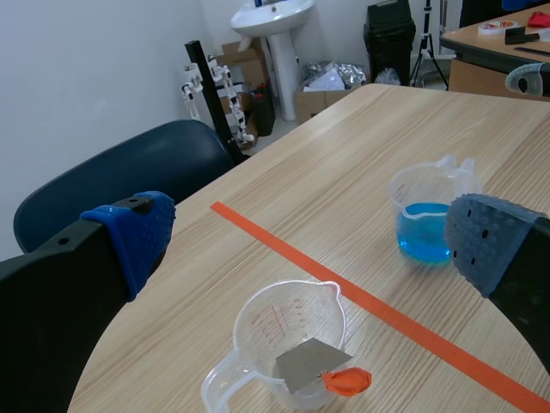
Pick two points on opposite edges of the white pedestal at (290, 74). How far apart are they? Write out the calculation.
Physical size ≈ 16.9 cm
Opposite edges: (276, 78), (299, 73)
Size in the image = √((299 - 276)² + (78 - 73)²) = 24 px
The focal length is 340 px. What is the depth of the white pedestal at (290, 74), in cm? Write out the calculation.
Distance = focal length × physical size / size in the image = 340 × 16.9 / 24 = 239.4 cm
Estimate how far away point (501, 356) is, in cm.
29.7
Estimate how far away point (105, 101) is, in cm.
138.9
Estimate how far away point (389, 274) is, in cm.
39.2
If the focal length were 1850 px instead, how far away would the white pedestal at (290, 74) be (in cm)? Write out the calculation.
Distance = focal length × physical size / size in the image = 1850 × 16.9 / 24 = 1302.7 cm
